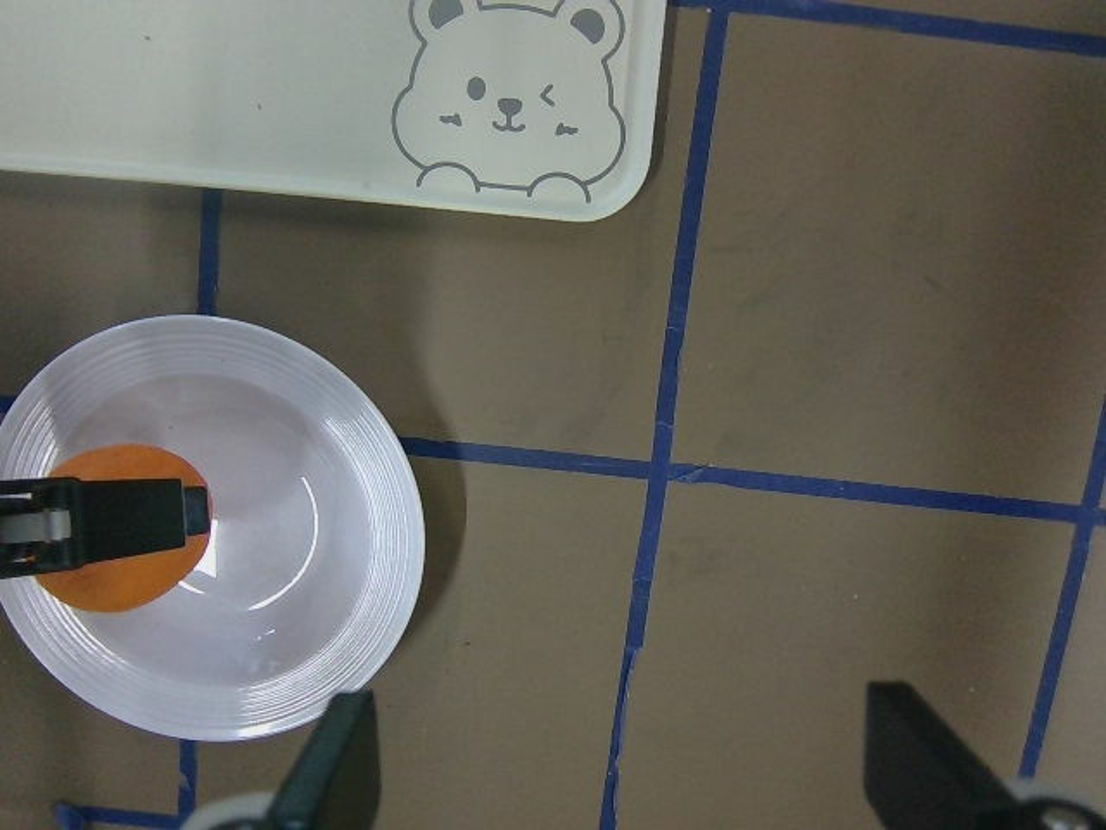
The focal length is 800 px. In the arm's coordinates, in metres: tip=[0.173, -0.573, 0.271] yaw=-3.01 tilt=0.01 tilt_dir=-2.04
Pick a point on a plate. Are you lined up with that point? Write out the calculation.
Plate: at (294, 606)
Spot straight below the gripper: (577, 471)
Gap right in the picture ≈ -0.155 m
Gap up in the picture ≈ -0.070 m
Picture right, in the arm's axes = (cos(yaw), sin(yaw)) = (cos(-3.01), sin(-3.01)) = (-0.991, -0.131)
Picture up, in the arm's axes = (-sin(yaw), cos(yaw)) = (0.131, -0.991)
Move = gap right × picture right + gap up × picture up = -0.155 × (-0.991, -0.131) + (-0.070) × (0.131, -0.991) = (0.144, 0.090) m
Goal = tip + move = (0.173, -0.573) + (0.144, 0.090) = (0.317, -0.483) m
Length of the move = √(0.144² + 0.090²) = 0.170 m
Lined up (within 0.02 m)? 0.170 ≥ 0.02, so no
